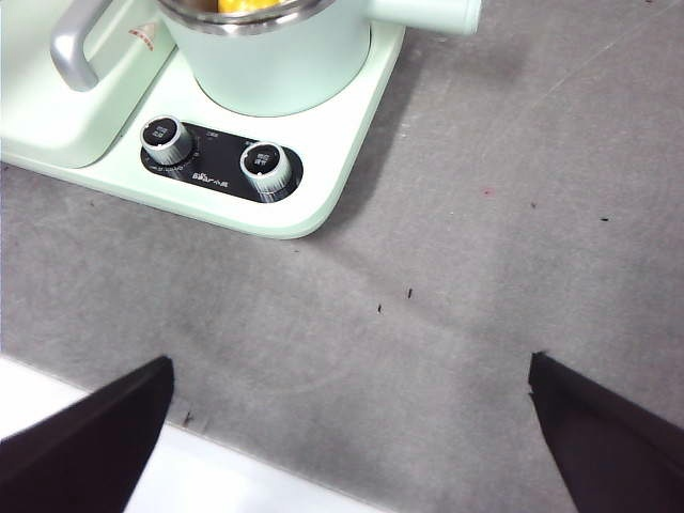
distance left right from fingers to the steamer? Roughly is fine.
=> I'd say 55 millimetres left.
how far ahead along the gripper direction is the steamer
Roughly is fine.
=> Close to 260 millimetres.
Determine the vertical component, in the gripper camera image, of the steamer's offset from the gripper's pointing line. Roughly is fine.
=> Estimate: 74 millimetres up.
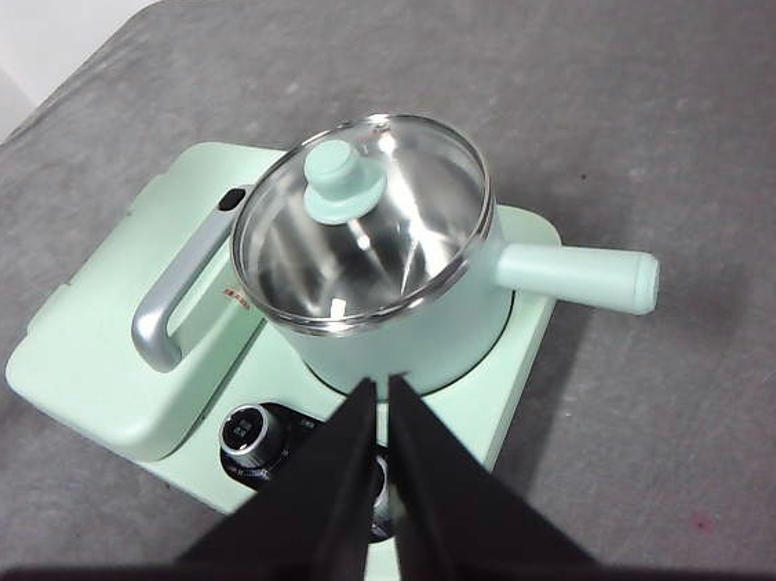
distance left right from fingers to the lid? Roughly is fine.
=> I'd say 8 millimetres left.
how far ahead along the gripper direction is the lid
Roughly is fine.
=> Close to 220 millimetres.
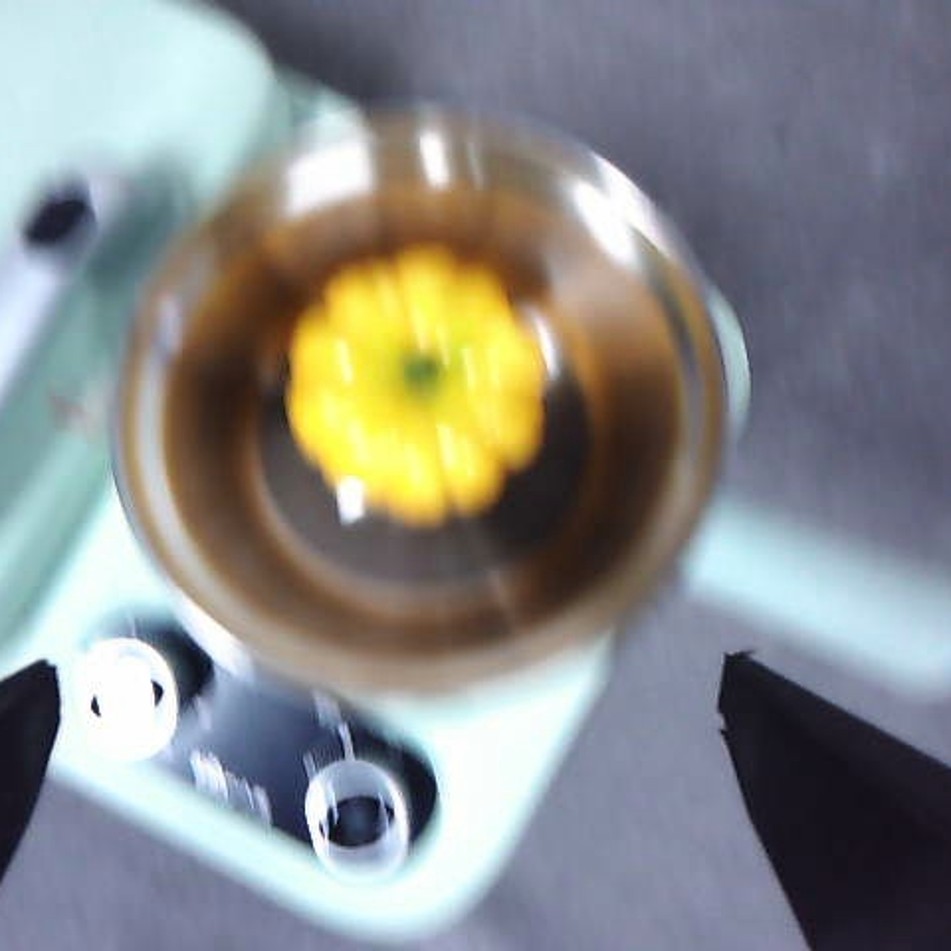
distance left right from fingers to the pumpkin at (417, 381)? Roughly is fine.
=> I'd say 8 millimetres right.
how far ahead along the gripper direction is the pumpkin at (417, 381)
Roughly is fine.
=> Close to 147 millimetres.
